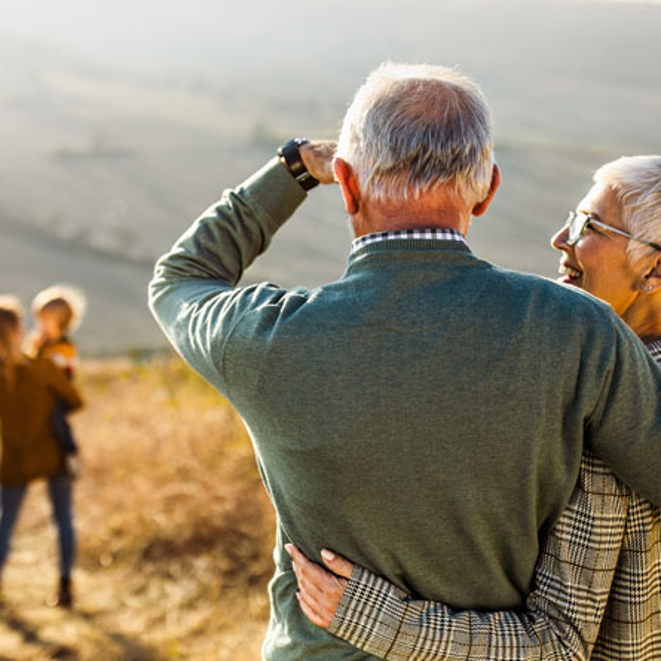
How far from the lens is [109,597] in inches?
180

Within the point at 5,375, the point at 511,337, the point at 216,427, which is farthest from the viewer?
the point at 216,427

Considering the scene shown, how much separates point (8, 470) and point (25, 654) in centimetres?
89

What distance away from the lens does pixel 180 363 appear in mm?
7397

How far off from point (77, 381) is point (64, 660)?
588cm

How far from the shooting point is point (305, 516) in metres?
1.33

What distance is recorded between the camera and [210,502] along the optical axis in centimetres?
491

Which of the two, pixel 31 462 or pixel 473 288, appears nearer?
pixel 473 288

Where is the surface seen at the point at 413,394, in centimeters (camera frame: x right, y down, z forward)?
(12, 9, 117)

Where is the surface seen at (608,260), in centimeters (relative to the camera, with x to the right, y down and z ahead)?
(51, -13, 155)

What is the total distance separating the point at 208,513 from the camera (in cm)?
487

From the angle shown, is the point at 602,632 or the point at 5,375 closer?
the point at 602,632

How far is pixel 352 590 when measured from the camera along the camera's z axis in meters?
1.27

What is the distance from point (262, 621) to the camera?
413cm

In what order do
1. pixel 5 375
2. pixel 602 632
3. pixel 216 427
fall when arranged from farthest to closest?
pixel 216 427 > pixel 5 375 > pixel 602 632

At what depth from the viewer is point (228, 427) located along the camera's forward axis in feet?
17.6

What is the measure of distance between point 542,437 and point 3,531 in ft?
12.5

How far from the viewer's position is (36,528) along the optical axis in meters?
5.76

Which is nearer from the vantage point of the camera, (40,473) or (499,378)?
(499,378)

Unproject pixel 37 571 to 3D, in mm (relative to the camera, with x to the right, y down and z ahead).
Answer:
(-1773, 1458, 5041)

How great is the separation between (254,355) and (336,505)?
0.86ft

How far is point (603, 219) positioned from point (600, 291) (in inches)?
5.3

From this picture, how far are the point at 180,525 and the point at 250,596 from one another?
75 centimetres
